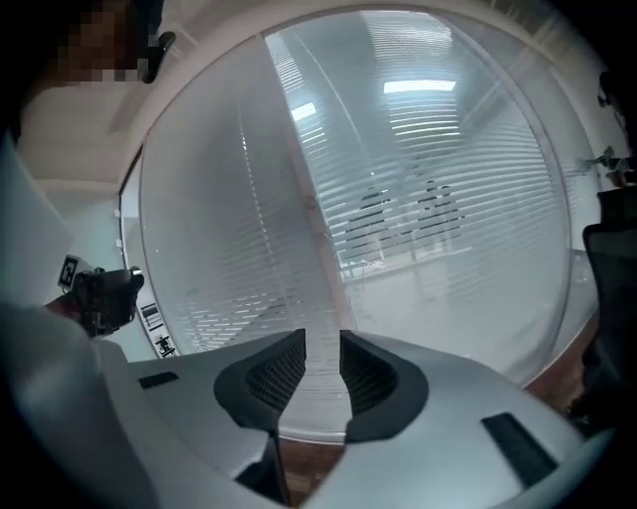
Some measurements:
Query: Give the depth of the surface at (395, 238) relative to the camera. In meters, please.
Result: 0.329
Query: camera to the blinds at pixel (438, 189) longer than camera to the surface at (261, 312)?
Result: nope
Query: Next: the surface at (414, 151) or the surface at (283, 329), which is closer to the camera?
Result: surface at (414, 151)
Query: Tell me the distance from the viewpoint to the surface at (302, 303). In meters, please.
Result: 0.406
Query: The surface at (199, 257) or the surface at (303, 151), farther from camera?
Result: surface at (199, 257)
